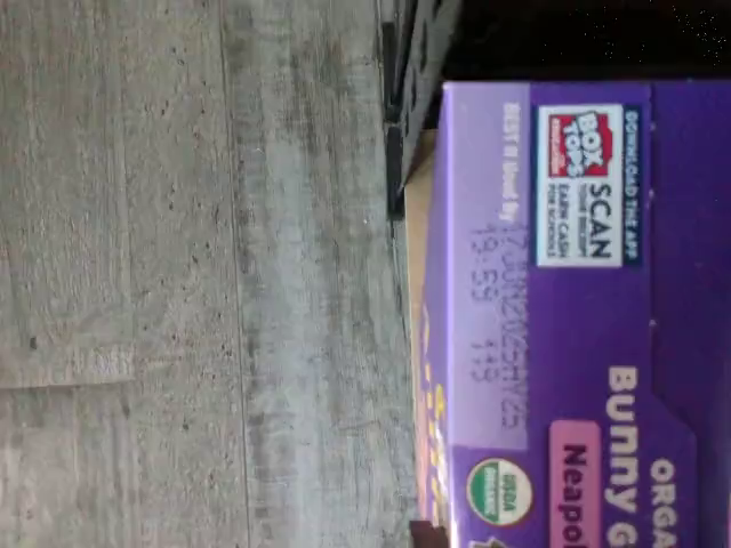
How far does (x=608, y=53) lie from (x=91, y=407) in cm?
30.4

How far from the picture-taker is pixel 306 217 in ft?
1.241

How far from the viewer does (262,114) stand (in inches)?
14.90

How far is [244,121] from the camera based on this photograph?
37.8 cm

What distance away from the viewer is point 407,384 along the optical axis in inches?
14.89

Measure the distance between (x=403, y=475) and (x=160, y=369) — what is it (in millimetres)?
144

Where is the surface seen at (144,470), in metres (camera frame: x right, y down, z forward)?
(-0.124, 0.099, 0.371)

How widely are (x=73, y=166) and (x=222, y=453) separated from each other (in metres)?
0.175

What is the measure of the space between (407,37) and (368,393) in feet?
0.635

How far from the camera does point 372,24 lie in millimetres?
382

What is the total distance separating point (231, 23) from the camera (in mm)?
379

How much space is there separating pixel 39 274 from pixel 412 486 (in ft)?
0.760

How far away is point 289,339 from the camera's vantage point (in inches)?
14.81

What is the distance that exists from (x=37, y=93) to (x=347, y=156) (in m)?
0.171

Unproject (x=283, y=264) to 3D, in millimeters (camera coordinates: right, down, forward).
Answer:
(-50, -12, 377)

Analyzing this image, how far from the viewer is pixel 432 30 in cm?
15.6

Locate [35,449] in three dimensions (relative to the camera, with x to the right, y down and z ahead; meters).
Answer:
(-0.181, 0.087, 0.370)

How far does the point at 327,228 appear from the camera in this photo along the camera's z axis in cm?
37.9
